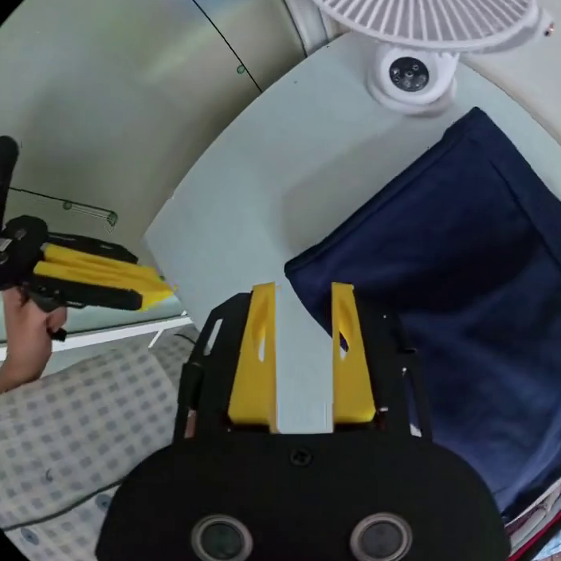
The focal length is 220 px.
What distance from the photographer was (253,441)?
4.8 cm

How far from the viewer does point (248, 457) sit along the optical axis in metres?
0.044

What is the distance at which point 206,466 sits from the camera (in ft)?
0.139

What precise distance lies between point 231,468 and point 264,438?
11 mm

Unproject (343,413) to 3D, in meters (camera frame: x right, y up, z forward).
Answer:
(0.018, -0.039, 0.057)

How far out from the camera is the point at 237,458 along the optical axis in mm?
44

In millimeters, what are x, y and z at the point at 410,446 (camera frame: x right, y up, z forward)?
(32, -42, 41)

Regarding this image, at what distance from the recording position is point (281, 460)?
0.043 metres

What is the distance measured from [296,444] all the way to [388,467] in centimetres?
2.4

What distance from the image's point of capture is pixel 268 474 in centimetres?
4.0

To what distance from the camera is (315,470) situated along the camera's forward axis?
0.040m

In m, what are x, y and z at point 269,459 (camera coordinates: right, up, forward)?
(-0.004, -0.043, 0.043)

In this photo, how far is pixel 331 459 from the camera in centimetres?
4.2

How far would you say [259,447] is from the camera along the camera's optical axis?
0.046 meters
